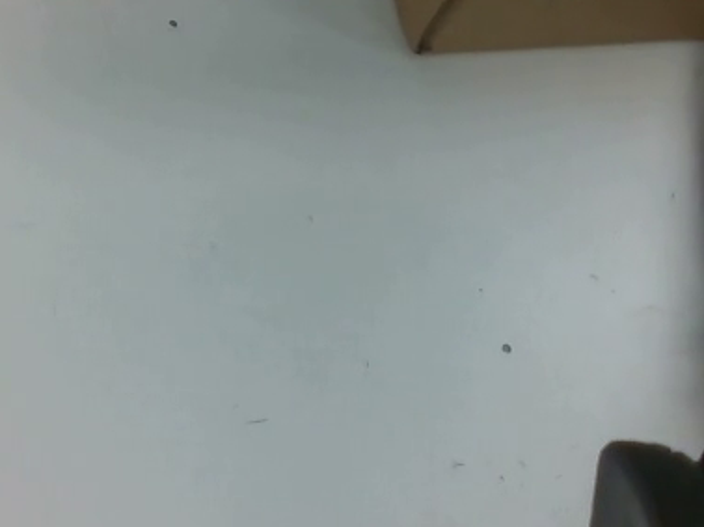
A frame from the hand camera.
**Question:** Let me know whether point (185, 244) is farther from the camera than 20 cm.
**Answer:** Yep.

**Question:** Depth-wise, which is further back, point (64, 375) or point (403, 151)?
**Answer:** point (403, 151)

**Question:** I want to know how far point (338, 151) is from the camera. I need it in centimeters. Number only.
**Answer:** 40

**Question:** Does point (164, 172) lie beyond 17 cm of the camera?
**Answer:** Yep.

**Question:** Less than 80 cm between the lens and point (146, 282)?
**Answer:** Yep.

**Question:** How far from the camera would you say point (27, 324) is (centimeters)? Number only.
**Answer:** 34

